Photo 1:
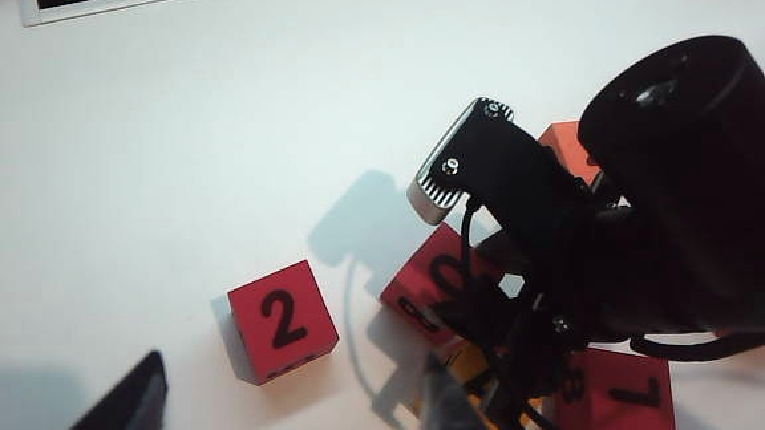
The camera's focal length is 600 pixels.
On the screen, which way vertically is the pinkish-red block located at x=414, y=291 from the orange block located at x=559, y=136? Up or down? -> down
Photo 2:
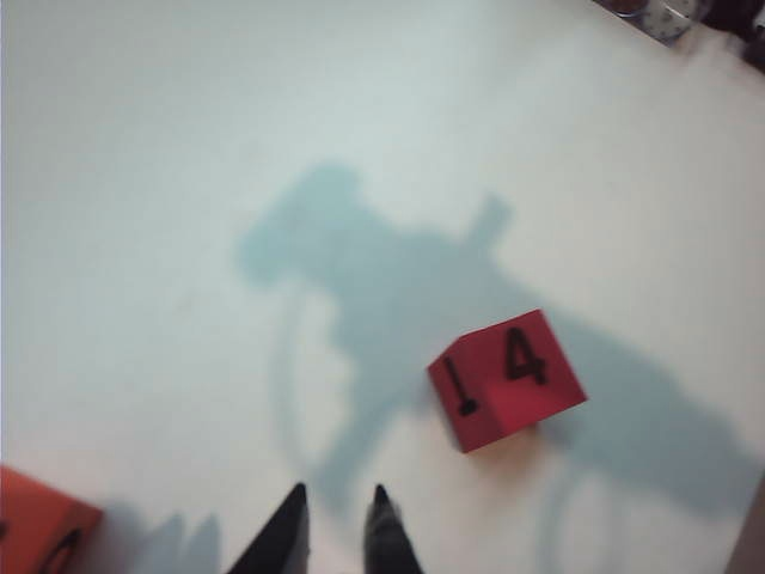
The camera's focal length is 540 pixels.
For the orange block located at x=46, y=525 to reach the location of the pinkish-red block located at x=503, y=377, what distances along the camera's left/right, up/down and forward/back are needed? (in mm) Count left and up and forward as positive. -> -172, +39, +73
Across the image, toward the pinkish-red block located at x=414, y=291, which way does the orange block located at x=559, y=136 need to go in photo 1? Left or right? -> left
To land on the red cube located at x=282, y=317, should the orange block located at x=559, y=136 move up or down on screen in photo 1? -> down
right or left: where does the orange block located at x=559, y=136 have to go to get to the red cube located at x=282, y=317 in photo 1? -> left
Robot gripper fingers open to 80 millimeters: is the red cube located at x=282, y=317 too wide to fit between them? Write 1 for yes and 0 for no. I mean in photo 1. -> 0
